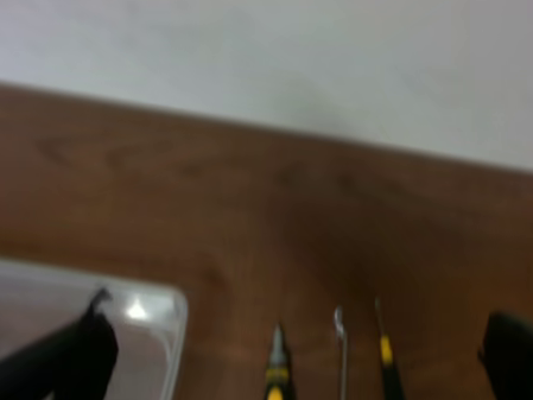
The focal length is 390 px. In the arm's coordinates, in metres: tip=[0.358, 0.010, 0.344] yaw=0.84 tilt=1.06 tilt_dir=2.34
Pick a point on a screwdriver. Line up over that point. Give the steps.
Screwdriver: at (392, 386)
Going straight down, the gripper lands: below the image
Offset right in the image ≈ 0.153 m
Offset up in the image ≈ 0.058 m
Image right, in the arm's axes = (cos(yaw), sin(yaw)) = (cos(0.84), sin(0.84)) = (0.667, 0.745)
Image up, in the arm's axes = (-sin(yaw), cos(yaw)) = (-0.745, 0.667)
Move = offset right · image right + offset up · image up = 0.153 · (0.667, 0.745) + 0.058 · (-0.745, 0.667) = (0.059, 0.153) m
New position = tip + move = (0.358, 0.010) + (0.059, 0.153) = (0.417, 0.163) m
Length of the move = √(0.059² + 0.153²) = 0.164 m
Lined up before moving (within 0.02 m)? 0.164 ≥ 0.02, so no
